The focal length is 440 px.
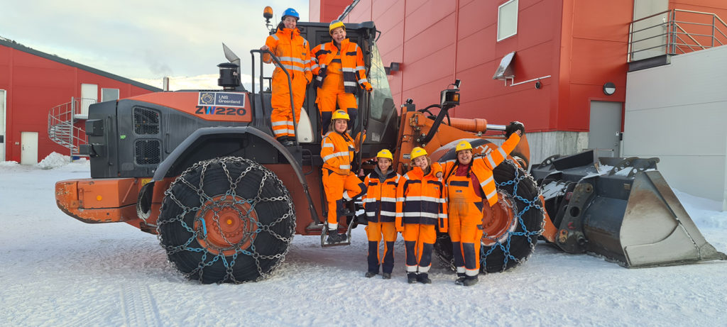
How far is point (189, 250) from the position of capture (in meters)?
3.98

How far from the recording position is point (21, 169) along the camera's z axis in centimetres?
2045

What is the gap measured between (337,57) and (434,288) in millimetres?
2466

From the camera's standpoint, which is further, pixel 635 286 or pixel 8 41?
pixel 8 41

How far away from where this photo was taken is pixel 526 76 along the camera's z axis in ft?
38.5

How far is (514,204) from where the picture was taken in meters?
4.54

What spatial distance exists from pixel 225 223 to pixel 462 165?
2.32m

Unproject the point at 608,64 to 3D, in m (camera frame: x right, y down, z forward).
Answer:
(5.90, -2.38, 10.69)

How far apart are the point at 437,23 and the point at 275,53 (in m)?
13.2

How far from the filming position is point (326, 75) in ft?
15.2

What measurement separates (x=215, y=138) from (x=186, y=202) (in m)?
0.72

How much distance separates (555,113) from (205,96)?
8.71m

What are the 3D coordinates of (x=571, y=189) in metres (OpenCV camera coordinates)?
(2.60, 0.33, 5.53)

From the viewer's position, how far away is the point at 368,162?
5211mm

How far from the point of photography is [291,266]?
4.73 metres

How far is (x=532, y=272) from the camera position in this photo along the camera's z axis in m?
4.50

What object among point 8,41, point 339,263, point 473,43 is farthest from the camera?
point 8,41

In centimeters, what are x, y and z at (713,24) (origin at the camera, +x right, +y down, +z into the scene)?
(833, -331, 1054)

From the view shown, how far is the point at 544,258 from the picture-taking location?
5.12m

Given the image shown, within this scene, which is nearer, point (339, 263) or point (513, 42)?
point (339, 263)

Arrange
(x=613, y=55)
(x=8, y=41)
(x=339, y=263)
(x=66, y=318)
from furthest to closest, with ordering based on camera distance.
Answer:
(x=8, y=41), (x=613, y=55), (x=339, y=263), (x=66, y=318)

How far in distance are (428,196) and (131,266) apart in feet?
10.5

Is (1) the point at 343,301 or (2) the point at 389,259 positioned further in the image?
(2) the point at 389,259
